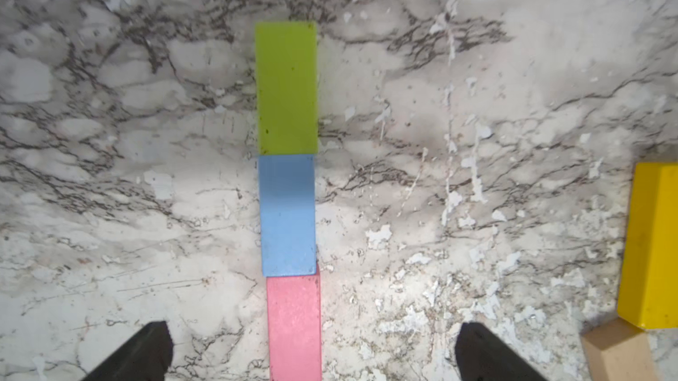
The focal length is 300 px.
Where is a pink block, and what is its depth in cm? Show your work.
Location: (293, 359)
Opposite edges: (267, 328), (321, 326)
Size in pixels = √((321 - 267)² + (328 - 326)²) = 54 px
True size ≈ 2.8 cm
Depth = focal length × true size / size in pixels = 300 × 2.8 / 54 = 15.6 cm
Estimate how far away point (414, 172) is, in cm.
17.1
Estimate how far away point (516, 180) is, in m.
0.175
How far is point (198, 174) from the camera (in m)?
0.163
